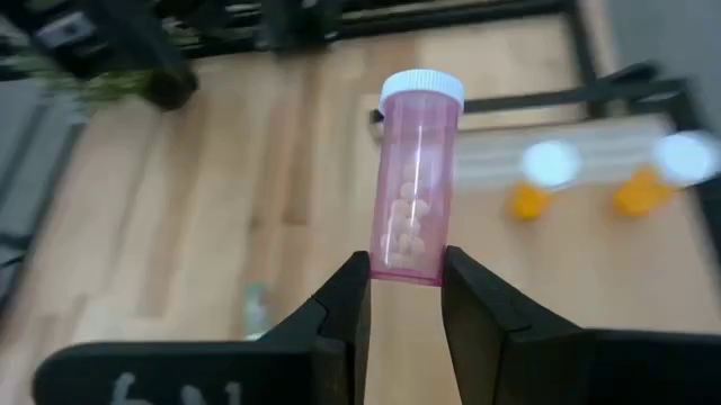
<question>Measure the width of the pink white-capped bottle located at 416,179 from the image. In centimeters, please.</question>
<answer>2.3cm</answer>
